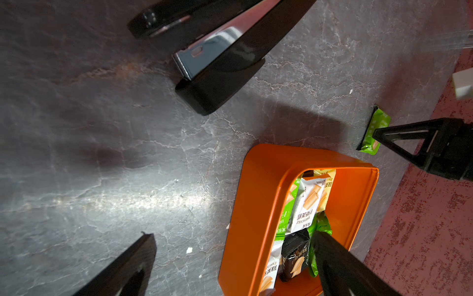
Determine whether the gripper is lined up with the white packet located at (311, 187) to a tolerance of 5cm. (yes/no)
No.
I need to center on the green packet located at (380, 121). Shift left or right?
That's right.
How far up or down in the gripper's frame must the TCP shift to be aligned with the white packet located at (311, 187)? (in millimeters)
Go 38mm down.
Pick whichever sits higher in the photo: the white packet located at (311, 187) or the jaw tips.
In the photo, the white packet located at (311, 187) appears higher than the jaw tips.
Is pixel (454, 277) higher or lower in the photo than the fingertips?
In the photo, pixel (454, 277) appears lower than the fingertips.
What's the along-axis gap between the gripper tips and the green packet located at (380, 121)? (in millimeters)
211mm.
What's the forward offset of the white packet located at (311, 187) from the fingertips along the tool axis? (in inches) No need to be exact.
Around 4in forward.
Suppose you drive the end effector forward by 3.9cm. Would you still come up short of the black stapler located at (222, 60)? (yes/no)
Yes.
